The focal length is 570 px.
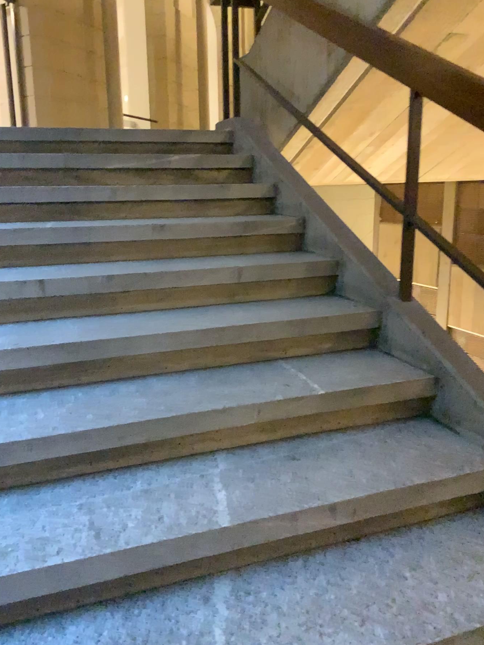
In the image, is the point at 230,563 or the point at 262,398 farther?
the point at 262,398

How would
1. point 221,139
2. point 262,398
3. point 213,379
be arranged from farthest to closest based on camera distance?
point 221,139 → point 213,379 → point 262,398

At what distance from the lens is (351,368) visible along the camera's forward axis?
195 centimetres

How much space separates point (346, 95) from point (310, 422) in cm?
181

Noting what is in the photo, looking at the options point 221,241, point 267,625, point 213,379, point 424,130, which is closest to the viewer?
point 267,625

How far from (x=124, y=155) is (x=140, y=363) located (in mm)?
1499

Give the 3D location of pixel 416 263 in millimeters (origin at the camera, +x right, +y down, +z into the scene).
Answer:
(618, -210, 2037)

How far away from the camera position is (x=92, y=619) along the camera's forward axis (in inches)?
49.1

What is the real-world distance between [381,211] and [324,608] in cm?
156

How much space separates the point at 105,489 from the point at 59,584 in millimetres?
279

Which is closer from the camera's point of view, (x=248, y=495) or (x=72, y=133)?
(x=248, y=495)

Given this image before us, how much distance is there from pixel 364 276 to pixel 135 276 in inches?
34.7

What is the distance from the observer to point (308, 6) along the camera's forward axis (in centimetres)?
243

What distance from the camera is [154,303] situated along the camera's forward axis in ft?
7.07

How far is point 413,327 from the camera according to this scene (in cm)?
198

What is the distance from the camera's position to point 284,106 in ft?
9.36

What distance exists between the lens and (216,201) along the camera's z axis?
2.86m

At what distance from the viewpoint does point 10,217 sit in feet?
7.81

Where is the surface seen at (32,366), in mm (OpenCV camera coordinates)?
(-634, 131, 1737)

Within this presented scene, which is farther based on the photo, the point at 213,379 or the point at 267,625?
the point at 213,379

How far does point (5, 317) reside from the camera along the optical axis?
1.97m

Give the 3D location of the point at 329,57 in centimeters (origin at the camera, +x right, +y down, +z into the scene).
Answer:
(41, -124, 267)

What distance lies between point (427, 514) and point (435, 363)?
51cm
